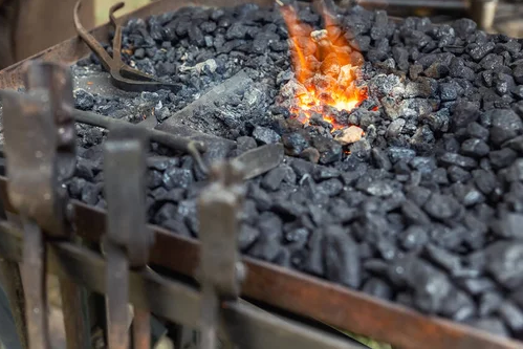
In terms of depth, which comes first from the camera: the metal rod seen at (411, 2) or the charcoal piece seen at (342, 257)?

the charcoal piece

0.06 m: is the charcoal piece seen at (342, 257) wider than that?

no

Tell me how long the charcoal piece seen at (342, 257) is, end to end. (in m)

0.08 m

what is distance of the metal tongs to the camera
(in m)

1.59 m

